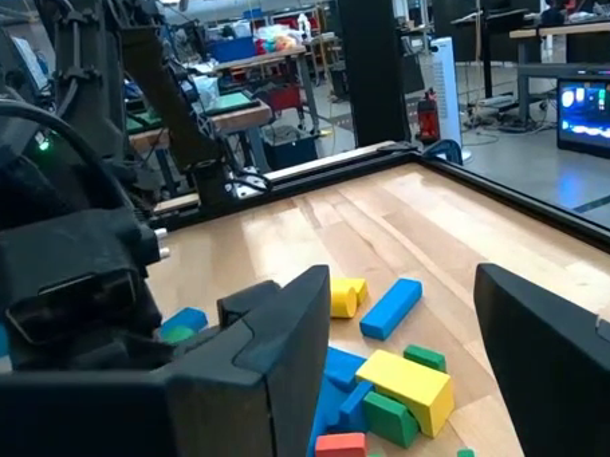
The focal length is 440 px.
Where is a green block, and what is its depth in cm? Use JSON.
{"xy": [393, 424], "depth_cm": 27.6}
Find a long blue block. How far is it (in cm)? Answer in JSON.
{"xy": [393, 307], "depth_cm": 39.5}
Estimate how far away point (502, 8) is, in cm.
383.8
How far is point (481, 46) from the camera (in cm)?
396.1
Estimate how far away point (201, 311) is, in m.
0.452
